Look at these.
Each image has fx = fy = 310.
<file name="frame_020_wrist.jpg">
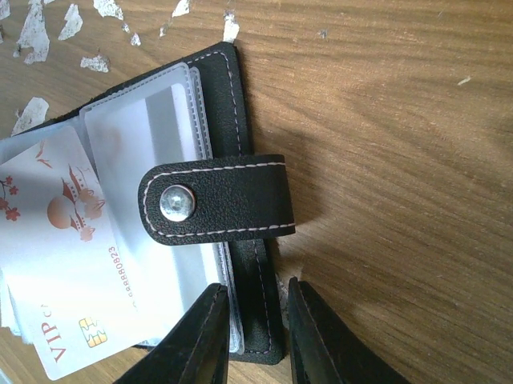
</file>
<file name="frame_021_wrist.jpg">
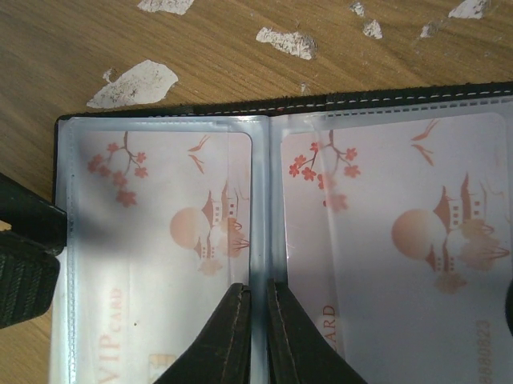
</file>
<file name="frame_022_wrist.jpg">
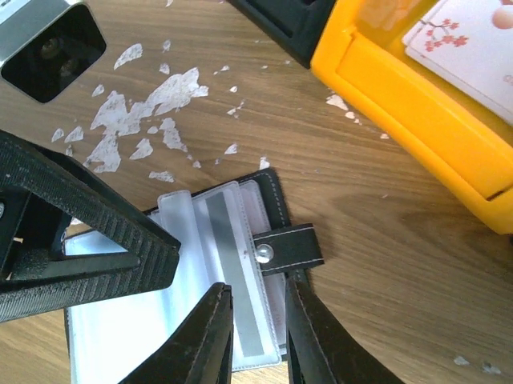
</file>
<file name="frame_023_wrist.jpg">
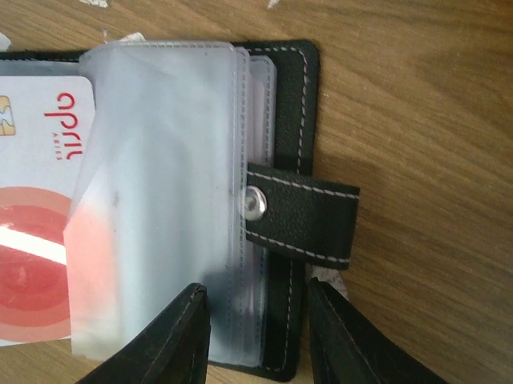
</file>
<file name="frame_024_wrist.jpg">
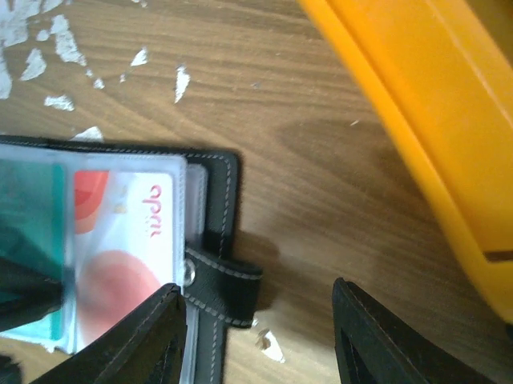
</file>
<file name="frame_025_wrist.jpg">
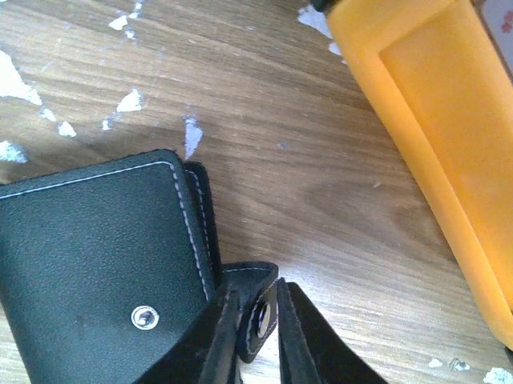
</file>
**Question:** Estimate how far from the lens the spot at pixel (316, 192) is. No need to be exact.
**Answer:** 12 centimeters.

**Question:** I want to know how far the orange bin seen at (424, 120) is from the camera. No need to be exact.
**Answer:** 8 centimeters.

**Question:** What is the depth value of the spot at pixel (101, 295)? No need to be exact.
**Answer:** 10 centimeters.

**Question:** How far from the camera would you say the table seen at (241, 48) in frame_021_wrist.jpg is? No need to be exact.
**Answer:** 10 centimeters.

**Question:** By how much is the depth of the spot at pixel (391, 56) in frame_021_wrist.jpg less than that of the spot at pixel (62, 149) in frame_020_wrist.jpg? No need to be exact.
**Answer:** 3 centimeters.

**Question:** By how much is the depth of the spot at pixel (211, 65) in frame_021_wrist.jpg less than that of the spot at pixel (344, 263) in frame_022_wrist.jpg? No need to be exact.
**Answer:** 6 centimeters.

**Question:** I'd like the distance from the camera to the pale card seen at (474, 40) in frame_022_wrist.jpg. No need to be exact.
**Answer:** 16 centimeters.

